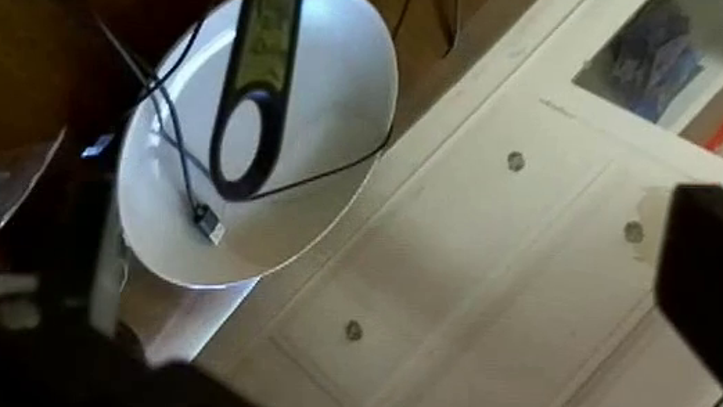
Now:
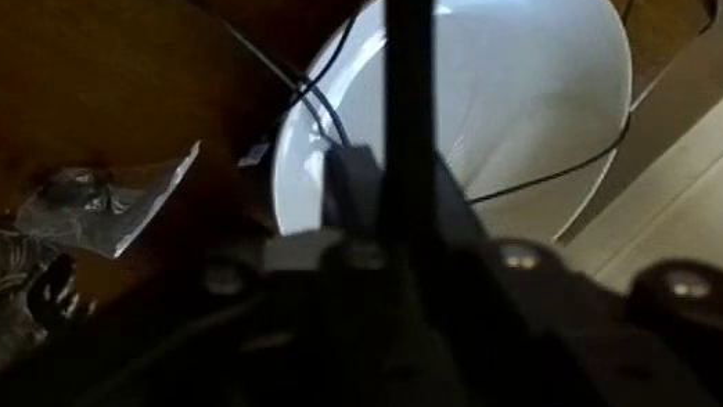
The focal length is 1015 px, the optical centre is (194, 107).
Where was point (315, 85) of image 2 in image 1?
[162, 83]
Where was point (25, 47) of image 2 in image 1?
out of view
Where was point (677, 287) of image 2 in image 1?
on the gripper
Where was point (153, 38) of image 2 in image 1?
[21, 33]
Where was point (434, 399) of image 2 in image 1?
on the gripper
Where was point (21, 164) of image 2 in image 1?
out of view
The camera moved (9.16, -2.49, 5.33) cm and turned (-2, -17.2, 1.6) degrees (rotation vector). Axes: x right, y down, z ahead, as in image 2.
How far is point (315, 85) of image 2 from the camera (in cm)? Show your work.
In image 1: (162, 83)
Lens distortion: small
Corrected for the turn = (162, 83) rotated by (2, 17.2, -1.6) degrees = (472, 42)
Parallax in x = 472 - 315 = 157 px
Pixels from centre = 472 - 194 = 278 px
Depth = (focal length · move right - pixels from centre · move ahead) / parallax = (1015 · 9.16 - 278 · 5.33) / 157 = (9297.4 - 1481.74) / 157 = 7815.66 / 157 = 49.8 cm
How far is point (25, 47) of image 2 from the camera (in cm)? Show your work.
In image 1: out of view, so can't triangulate
Depth by eye ≈ 47.7 cm
